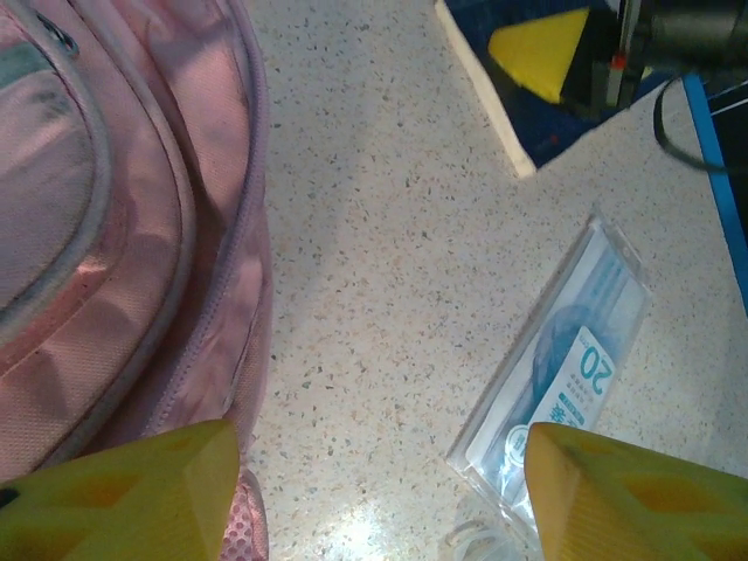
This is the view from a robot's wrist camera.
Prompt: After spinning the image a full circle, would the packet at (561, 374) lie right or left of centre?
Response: right

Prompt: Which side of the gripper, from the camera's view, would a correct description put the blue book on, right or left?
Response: right

